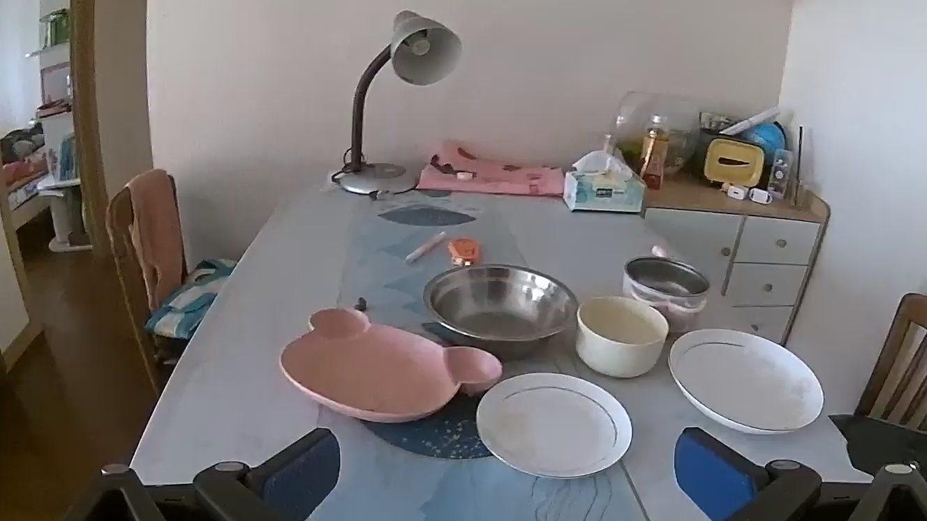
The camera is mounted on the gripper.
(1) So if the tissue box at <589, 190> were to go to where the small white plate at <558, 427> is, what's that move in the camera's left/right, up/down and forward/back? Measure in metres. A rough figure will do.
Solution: 0.12 left, 0.37 down, 0.56 back
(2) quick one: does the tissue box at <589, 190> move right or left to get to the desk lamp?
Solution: left
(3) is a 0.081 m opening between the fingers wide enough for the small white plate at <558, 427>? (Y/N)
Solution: N
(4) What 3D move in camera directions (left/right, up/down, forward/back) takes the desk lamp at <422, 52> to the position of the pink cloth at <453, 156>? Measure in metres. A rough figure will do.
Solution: 0.03 right, 0.12 down, 0.36 forward
